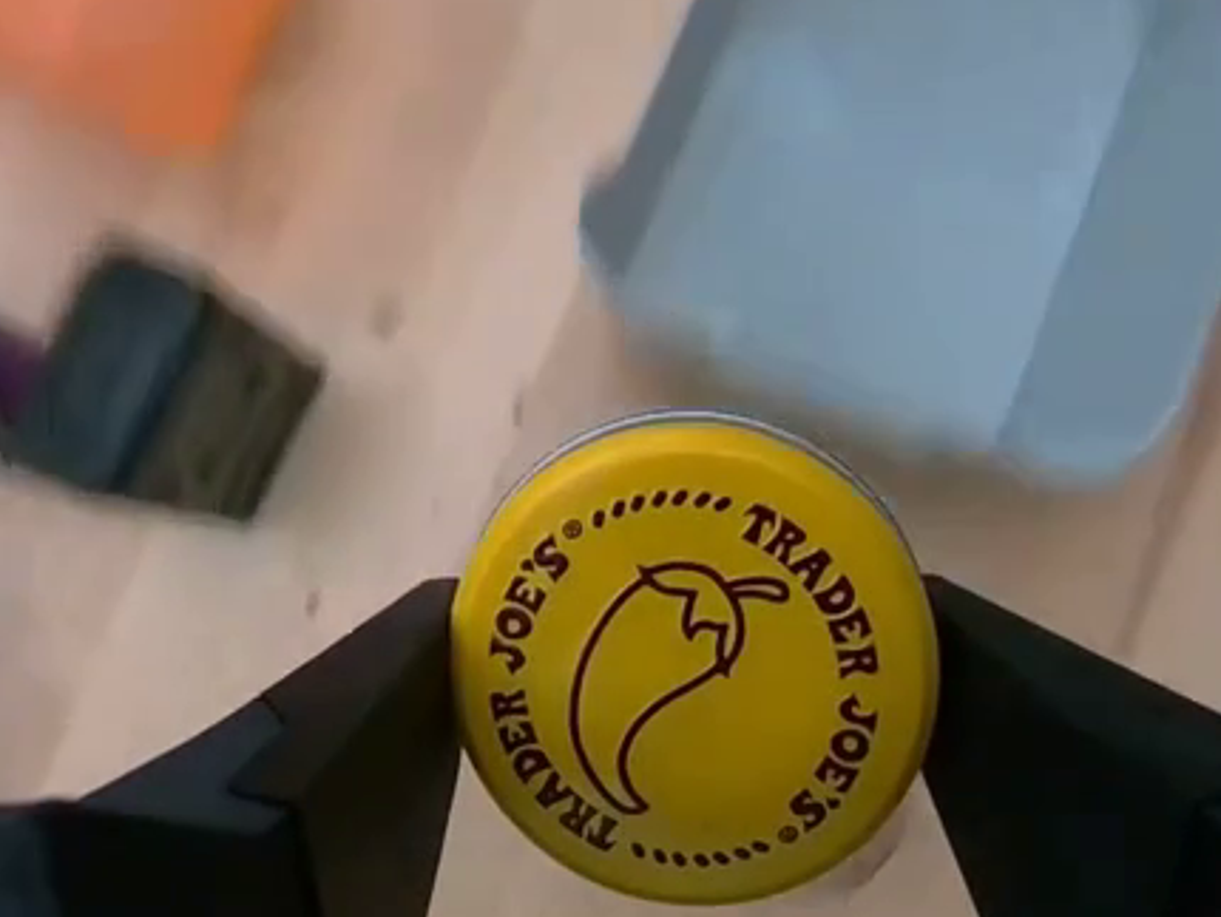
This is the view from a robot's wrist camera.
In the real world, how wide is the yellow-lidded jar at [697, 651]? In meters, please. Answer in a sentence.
The real-world width of the yellow-lidded jar at [697, 651] is close to 0.045 m.
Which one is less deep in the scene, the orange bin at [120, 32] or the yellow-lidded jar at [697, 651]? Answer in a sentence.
Between the yellow-lidded jar at [697, 651] and the orange bin at [120, 32], the nearer to the camera turns out to be the yellow-lidded jar.
